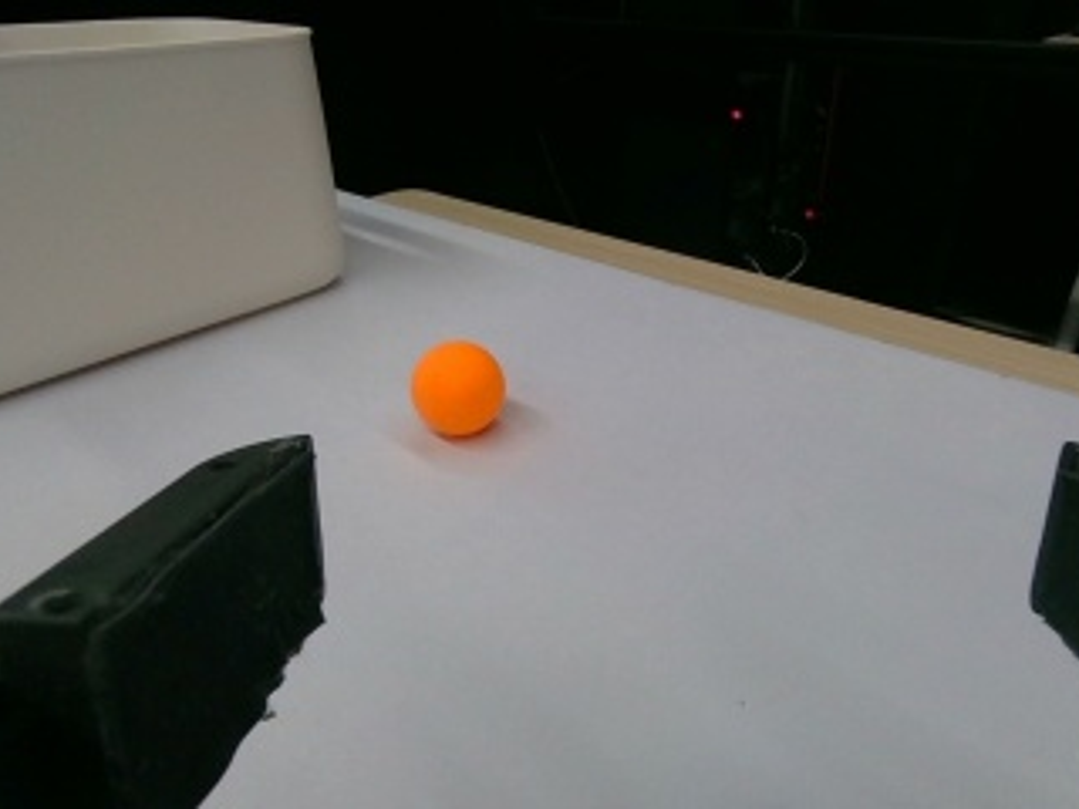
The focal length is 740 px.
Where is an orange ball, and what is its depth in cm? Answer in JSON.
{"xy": [456, 382], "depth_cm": 29.9}
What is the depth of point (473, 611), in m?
0.234
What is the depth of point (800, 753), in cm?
19.1
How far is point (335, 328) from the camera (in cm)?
42.1
